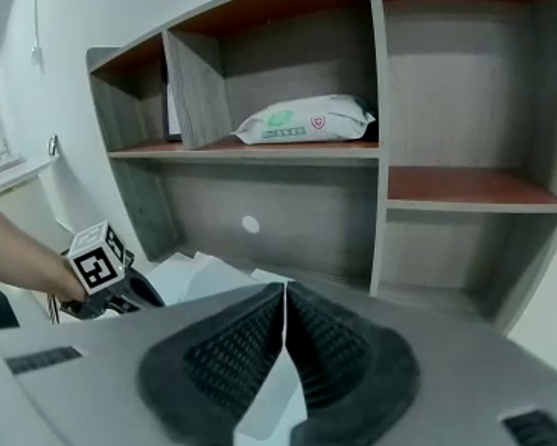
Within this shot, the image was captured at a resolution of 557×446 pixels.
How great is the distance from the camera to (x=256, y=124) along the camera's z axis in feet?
1.005

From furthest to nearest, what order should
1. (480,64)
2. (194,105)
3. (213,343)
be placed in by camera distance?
(194,105) > (480,64) > (213,343)

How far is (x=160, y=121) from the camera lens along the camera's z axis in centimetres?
52.7

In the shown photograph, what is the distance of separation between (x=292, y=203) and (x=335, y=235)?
0.114 meters

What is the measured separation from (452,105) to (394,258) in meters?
0.310

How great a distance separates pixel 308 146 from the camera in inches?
11.20

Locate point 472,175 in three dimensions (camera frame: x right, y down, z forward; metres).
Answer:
(0.293, -0.056, 0.280)

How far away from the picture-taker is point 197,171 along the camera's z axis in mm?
562

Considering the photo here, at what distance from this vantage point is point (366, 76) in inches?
11.74

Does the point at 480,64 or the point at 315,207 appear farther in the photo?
the point at 315,207

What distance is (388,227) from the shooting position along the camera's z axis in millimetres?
422

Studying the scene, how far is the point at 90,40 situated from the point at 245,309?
98.3 centimetres

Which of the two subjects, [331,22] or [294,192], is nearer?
[331,22]

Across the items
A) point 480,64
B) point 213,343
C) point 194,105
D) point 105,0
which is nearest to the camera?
point 213,343

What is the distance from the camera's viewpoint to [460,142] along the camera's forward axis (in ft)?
0.960

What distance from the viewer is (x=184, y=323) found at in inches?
2.77

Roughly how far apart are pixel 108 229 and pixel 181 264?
1.089 ft

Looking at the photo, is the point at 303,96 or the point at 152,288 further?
the point at 152,288

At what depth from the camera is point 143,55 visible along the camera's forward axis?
14.11 inches

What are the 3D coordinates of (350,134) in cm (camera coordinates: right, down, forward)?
(9.1, -10.8, 26.4)

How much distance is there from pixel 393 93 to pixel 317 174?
20.0 centimetres

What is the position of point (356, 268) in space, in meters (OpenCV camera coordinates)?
(0.175, 0.107, 0.515)

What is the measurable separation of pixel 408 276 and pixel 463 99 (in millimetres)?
363
